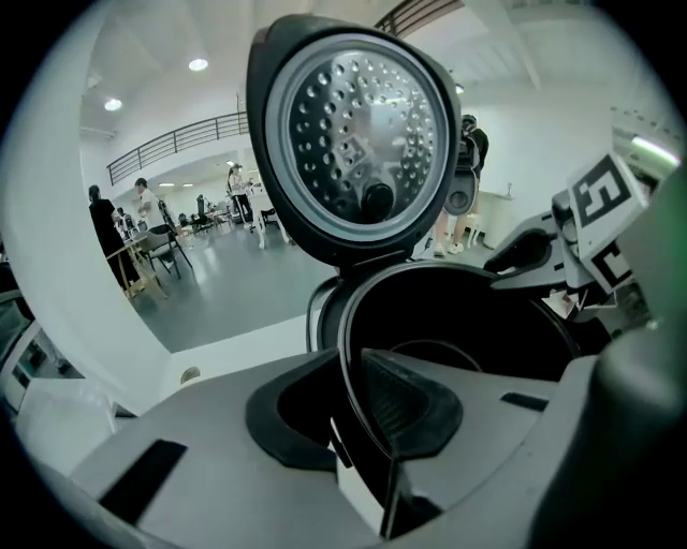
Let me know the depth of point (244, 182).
3356mm.
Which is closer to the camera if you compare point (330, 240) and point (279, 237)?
Point (330, 240).
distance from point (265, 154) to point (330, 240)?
98mm.
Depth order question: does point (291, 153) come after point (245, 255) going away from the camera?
No.
